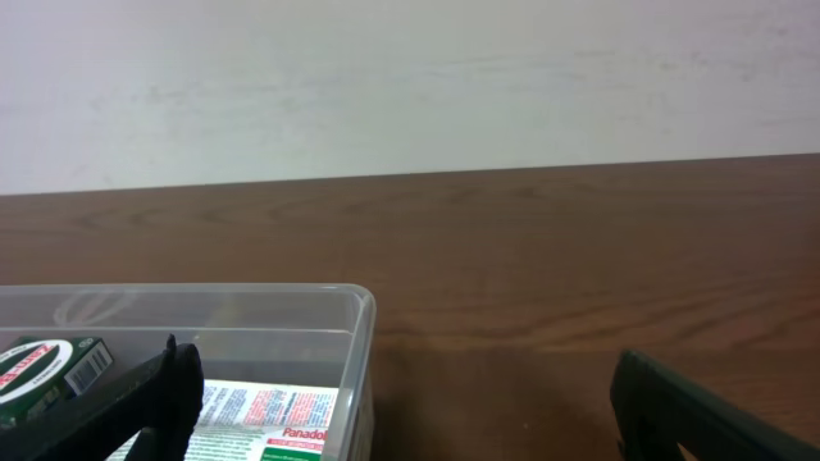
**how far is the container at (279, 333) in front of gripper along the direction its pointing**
142 mm

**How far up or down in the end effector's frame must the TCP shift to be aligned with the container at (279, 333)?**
down: 101 mm

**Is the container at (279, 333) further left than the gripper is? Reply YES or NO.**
YES

